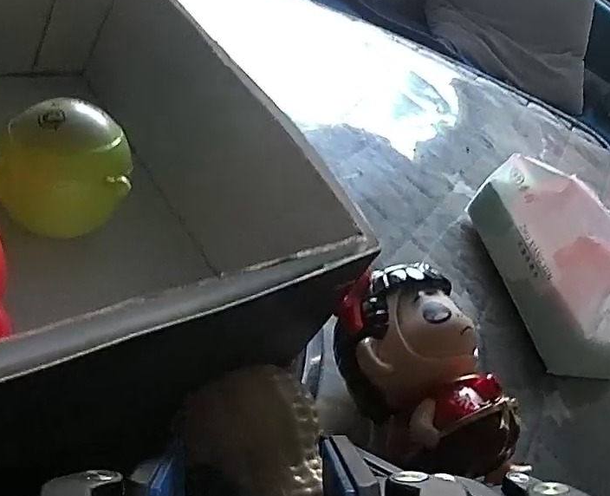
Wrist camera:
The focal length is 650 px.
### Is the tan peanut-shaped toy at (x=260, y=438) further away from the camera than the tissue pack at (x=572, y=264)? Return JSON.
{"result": false}

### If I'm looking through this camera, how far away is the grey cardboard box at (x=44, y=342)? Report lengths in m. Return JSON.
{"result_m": 0.122}

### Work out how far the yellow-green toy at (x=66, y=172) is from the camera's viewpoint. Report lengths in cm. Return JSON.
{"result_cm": 19.6}

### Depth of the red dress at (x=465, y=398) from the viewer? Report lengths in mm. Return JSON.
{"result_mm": 214}

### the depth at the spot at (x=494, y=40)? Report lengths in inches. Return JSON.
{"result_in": 71.8}

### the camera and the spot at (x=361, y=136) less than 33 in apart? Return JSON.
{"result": true}

